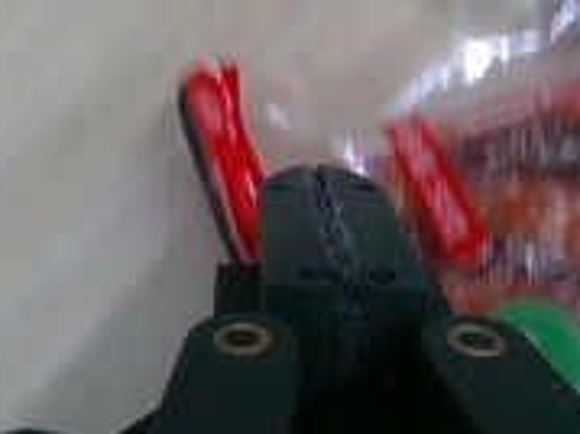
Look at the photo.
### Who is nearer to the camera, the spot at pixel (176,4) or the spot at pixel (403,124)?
spot at pixel (403,124)

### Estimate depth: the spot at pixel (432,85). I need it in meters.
0.149

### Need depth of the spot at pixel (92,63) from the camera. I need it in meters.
0.154

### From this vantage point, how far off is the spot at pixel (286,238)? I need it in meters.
0.088

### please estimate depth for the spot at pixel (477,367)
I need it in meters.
0.069

